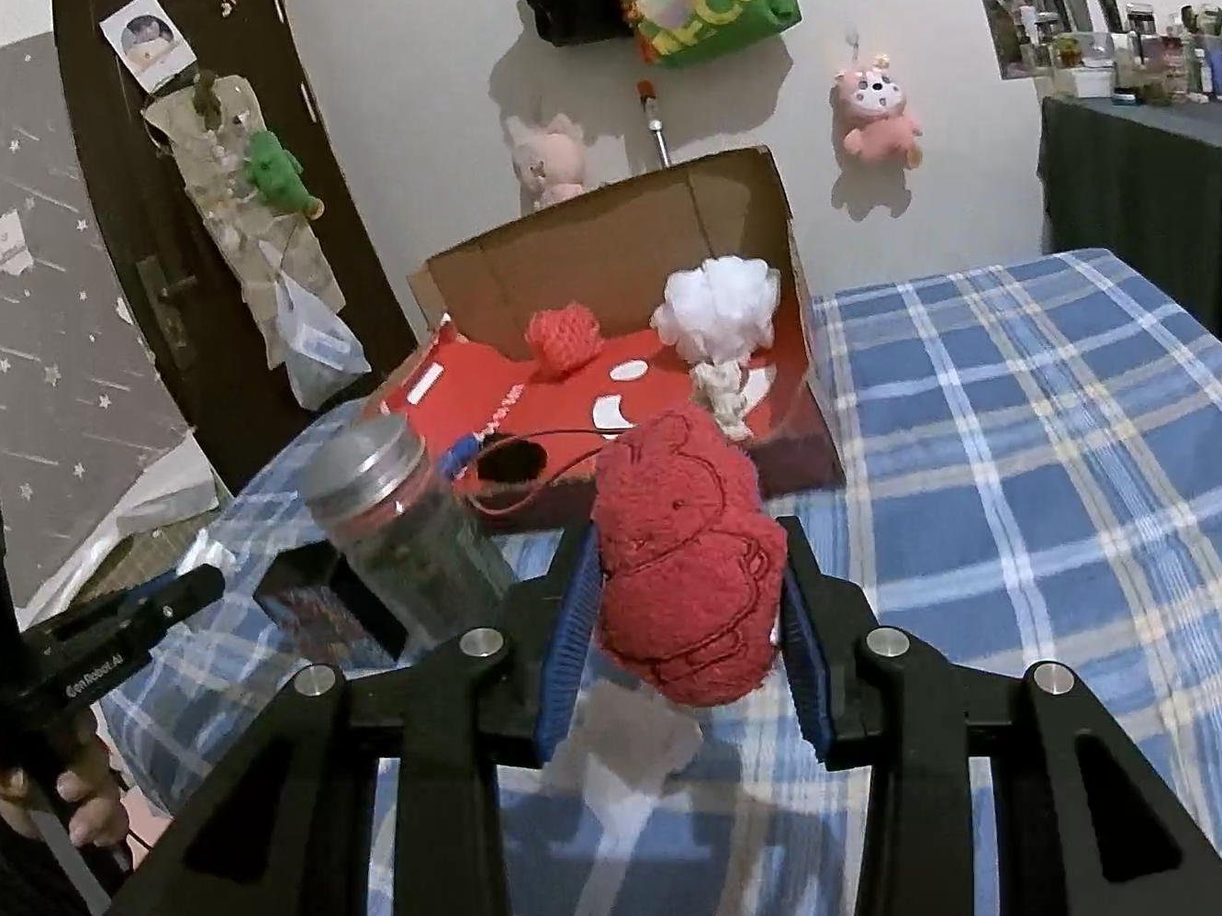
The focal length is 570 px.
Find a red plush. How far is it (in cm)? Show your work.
Location: (691, 551)
Opposite edges: (603, 560), (786, 551)
Size in pixels = √((786 − 603)² + (560 − 551)²) = 183 px
Real size ≈ 3.3 cm
Distance = focal length × real size / size in pixels = 570 × 3.3 / 183 = 10.3 cm
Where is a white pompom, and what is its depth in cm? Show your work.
Location: (717, 310)
Opposite edges: (655, 310), (774, 310)
Size in pixels = 774 − 655 = 119 px
Real size ≈ 9.0 cm
Distance = focal length × real size / size in pixels = 570 × 9.0 / 119 = 43.1 cm
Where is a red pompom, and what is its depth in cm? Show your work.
Location: (564, 340)
Opposite edges: (553, 310), (577, 367)
Size in pixels = √((577 − 553)² + (367 − 310)²) = 62 px
Real size ≈ 5.4 cm
Distance = focal length × real size / size in pixels = 570 × 5.4 / 62 = 49.6 cm
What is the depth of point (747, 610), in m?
0.090
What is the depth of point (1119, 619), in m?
0.149
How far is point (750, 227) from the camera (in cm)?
46.5
